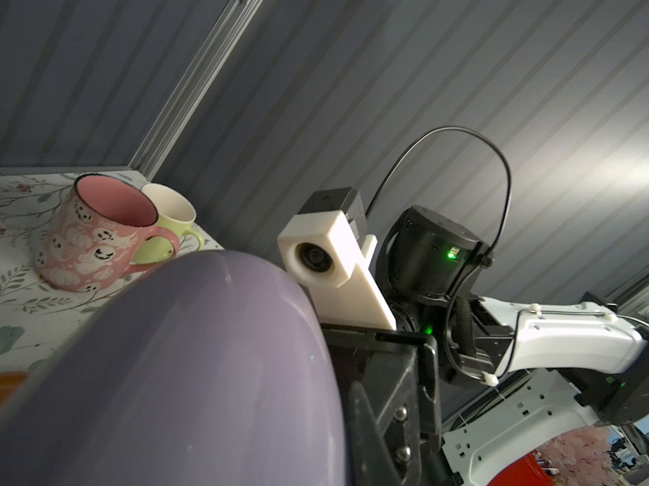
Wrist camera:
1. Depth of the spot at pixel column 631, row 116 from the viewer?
51.4 centimeters.
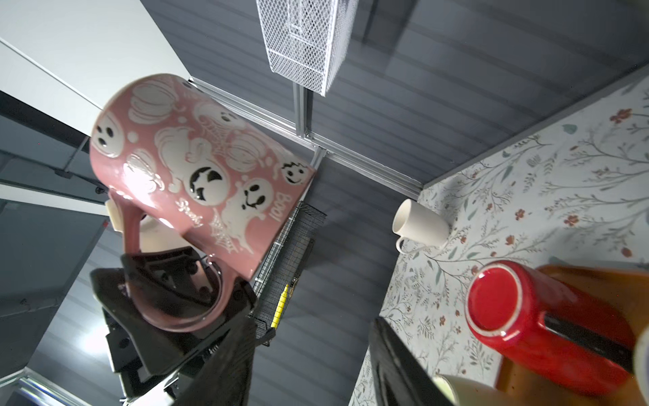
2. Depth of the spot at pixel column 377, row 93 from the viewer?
52.1 centimeters.
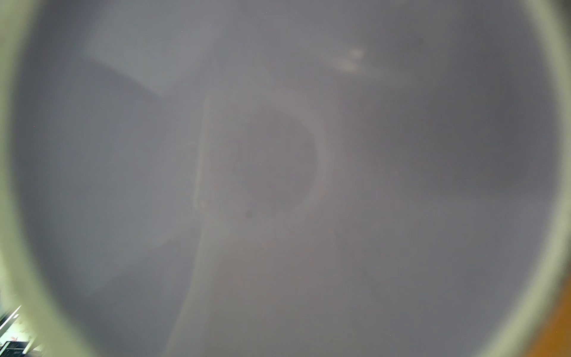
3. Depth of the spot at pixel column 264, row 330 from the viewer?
6.7 centimeters.
